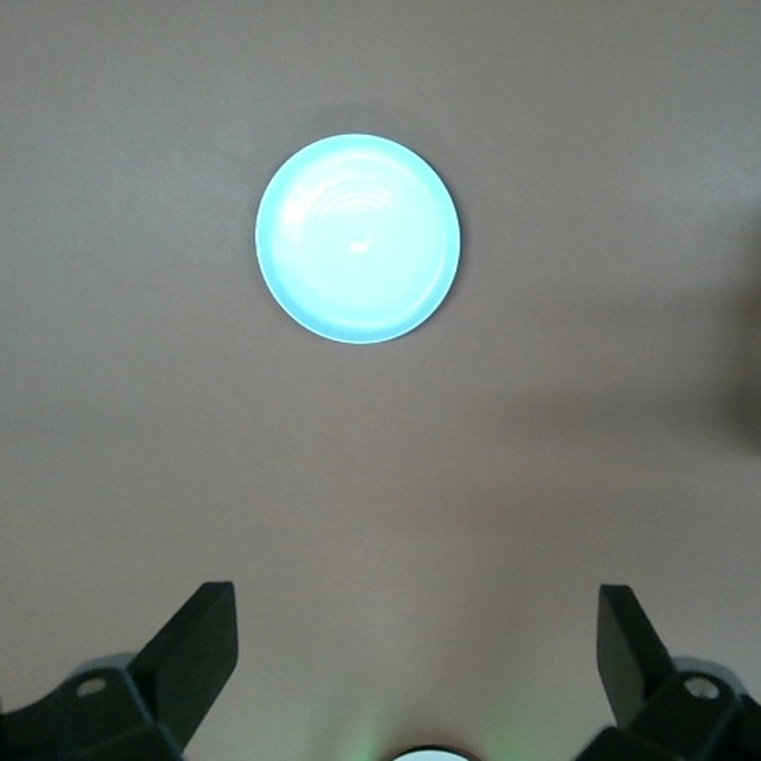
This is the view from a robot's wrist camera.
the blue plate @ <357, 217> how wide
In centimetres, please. 18.7 cm
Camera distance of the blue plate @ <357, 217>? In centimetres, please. 56.7 cm
